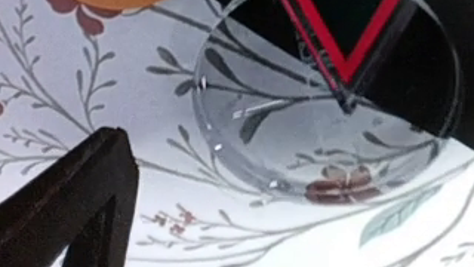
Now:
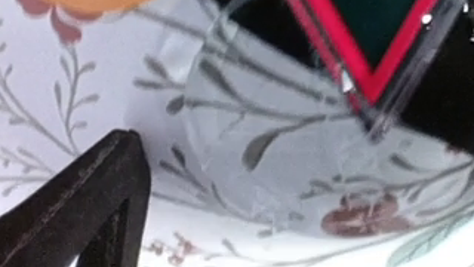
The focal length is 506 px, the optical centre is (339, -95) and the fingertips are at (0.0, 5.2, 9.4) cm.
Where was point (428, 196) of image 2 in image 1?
[396, 169]
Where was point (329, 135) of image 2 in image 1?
[312, 114]
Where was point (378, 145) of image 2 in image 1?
[353, 123]
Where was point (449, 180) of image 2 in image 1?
[414, 155]
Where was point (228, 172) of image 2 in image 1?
[227, 146]
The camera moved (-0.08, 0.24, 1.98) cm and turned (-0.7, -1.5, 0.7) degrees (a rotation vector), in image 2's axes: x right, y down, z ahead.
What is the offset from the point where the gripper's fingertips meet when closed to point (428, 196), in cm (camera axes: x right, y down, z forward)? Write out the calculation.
In image 1: (396, 169)
Lens distortion: too large to triangulate
Depth: about 9.9 cm
Right of the camera: about 2.0 cm
Down from the camera: about 6.5 cm
From the fingertips = (right, down, depth) - fingertips = (2.0, 6.5, 9.9) - (0.0, 5.2, 9.4) = (2.0, 1.3, 0.5) cm
If I closed now, would that point be between the fingertips? maybe
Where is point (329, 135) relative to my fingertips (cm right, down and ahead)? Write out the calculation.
In image 1: (312, 114)
Lens distortion: too large to triangulate
Depth: about 9.5 cm
Right of the camera: about -0.2 cm
Down from the camera: about 4.6 cm
From the fingertips = (right, down, depth) - fingertips = (-0.2, 4.6, 9.5) - (0.0, 5.2, 9.4) = (-0.2, -0.6, 0.1) cm
If I closed now, would that point be between the fingertips? yes
